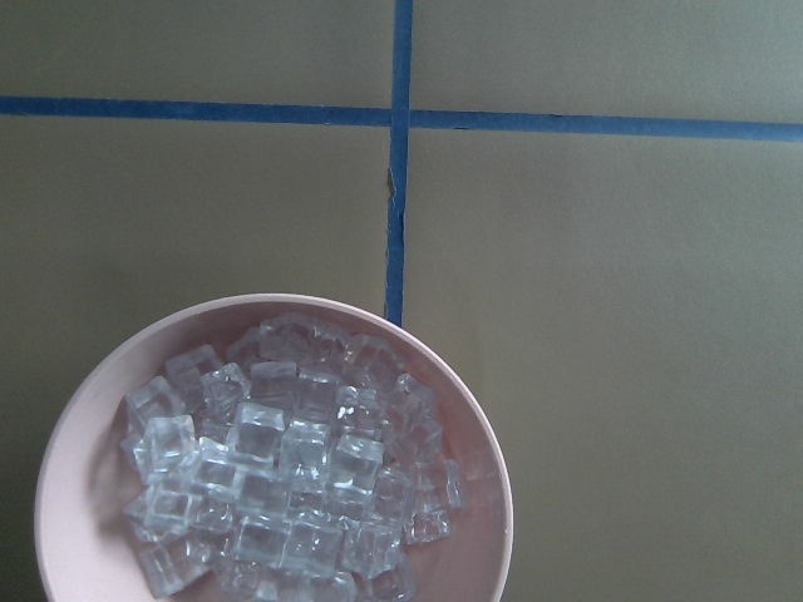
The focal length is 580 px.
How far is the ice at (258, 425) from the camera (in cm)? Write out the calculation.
Actual size ≈ 2.4 cm
Endpoints: (249, 456), (264, 407)
Size in the image = √((264 − 249)² + (456 − 407)²) = 51 px
Depth = focal length × actual size / size in the image = 580 × 2.4 / 51 = 27.3 cm
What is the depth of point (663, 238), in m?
0.344
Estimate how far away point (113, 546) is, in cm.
28.4
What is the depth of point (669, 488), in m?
0.353
